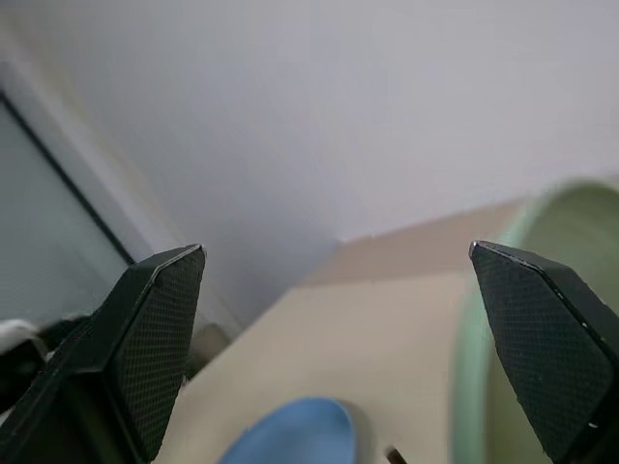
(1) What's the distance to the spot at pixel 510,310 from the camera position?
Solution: About 84 mm.
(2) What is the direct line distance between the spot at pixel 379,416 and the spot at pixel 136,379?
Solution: About 349 mm.
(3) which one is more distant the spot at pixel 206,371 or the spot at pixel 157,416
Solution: The spot at pixel 206,371.
